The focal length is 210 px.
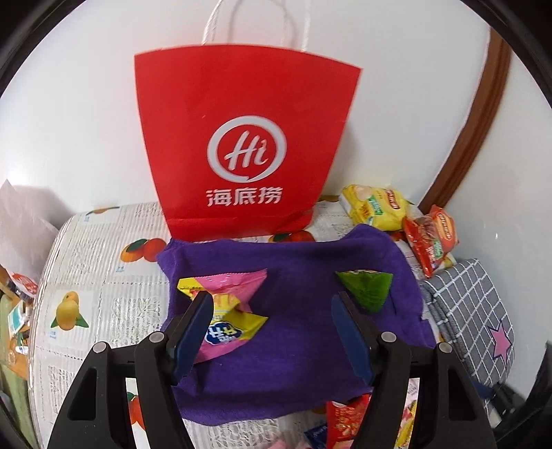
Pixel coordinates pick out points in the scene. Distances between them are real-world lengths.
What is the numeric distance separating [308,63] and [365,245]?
268mm

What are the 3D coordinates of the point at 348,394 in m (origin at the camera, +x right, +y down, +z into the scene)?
(0.079, 0.161, 0.168)

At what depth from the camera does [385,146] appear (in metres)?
0.375

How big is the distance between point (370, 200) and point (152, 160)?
36.1cm

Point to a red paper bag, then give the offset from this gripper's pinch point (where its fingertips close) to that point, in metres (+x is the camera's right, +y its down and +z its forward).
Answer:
[245, 145], offset (-0.028, -0.134, 0.075)

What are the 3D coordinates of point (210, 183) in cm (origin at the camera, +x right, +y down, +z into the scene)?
(-7.3, -6.7, 23.7)

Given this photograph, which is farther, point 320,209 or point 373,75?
point 320,209

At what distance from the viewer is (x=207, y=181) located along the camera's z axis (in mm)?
233

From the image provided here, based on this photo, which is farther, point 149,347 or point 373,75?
point 373,75

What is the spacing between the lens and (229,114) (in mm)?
175

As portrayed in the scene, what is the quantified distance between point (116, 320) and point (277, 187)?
28.1 centimetres

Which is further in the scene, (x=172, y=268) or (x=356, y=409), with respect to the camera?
(x=172, y=268)

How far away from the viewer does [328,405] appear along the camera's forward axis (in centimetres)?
15.7

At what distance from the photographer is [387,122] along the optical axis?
0.328 m

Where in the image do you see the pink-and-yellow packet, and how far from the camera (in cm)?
[224,311], 18.6 cm

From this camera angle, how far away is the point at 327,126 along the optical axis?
20.6cm

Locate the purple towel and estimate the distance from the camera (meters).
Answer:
(300,311), 0.261 meters

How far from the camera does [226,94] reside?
158 millimetres

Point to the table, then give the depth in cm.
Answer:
[110, 304], 22.1 cm

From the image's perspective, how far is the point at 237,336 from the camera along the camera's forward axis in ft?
0.644

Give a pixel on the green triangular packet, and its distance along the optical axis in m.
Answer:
(367, 288), 0.251 m

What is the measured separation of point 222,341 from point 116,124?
0.344 meters
